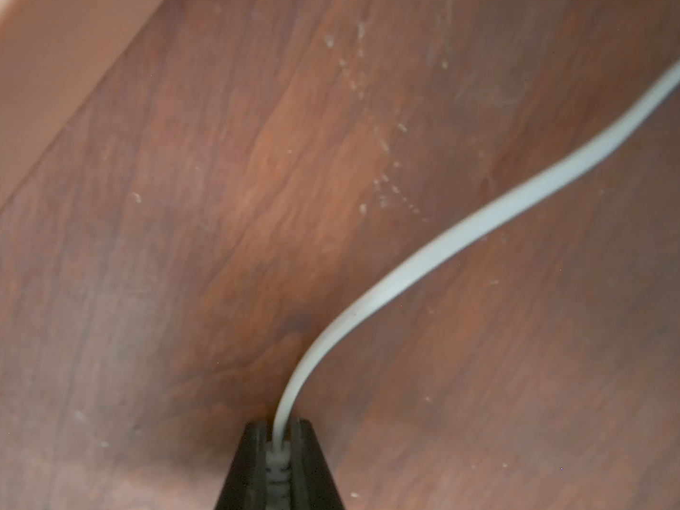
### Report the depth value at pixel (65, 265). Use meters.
0.07 meters.

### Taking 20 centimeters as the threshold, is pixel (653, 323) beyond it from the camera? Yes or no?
No.

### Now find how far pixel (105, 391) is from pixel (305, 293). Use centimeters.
6 centimeters.

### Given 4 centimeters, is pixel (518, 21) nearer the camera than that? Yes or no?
No.

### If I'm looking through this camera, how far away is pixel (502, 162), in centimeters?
10 centimeters.

